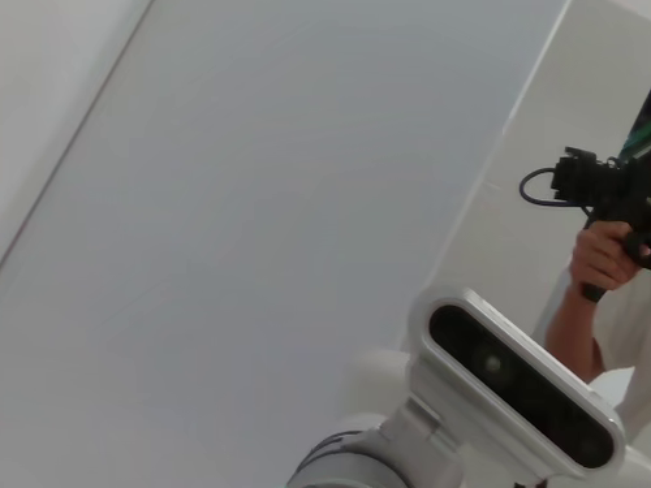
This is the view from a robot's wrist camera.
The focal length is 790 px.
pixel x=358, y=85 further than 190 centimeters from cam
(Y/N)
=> N
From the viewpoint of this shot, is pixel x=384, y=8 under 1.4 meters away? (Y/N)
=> Y
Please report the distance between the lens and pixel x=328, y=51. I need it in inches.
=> around 32.7 inches
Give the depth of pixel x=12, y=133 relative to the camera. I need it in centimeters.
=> around 71.1 centimeters
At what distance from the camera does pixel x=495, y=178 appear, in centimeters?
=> around 187.7 centimeters
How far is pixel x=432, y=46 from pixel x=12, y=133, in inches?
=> around 16.7 inches
